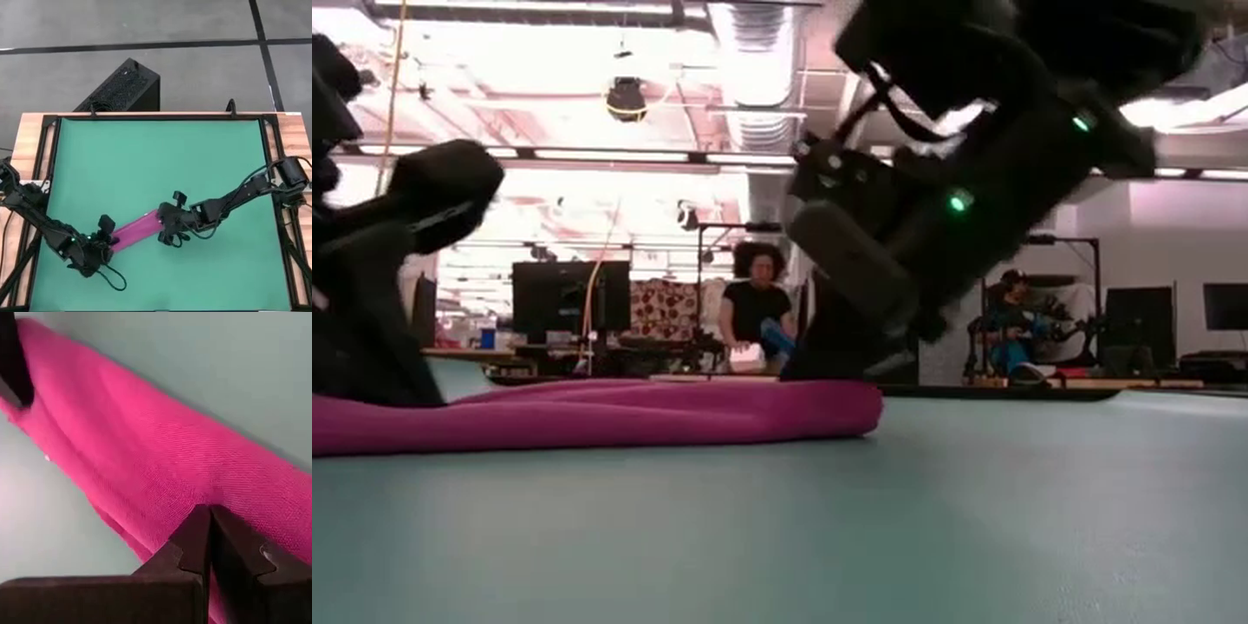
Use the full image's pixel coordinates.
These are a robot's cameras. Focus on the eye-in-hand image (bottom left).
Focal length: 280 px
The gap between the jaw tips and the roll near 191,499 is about 1 centimeter.
